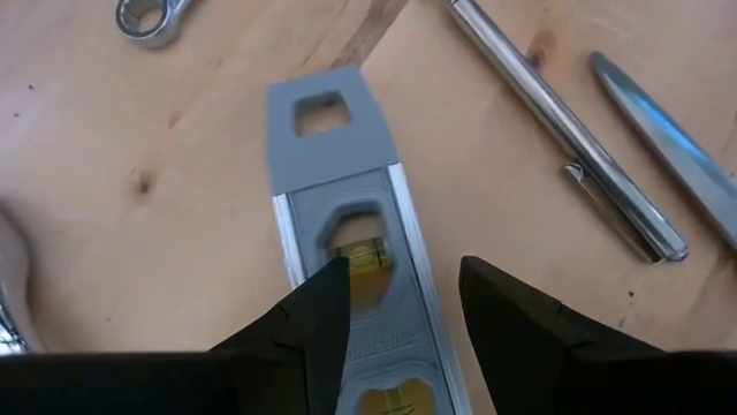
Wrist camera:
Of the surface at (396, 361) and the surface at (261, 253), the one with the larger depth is the surface at (261, 253).
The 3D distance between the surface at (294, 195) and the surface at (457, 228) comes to 5.3cm.
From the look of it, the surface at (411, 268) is 10.5cm from the camera.
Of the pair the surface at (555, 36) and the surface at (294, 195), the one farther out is the surface at (555, 36).
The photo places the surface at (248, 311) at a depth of 11.9cm.
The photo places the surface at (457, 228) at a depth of 12.2cm.
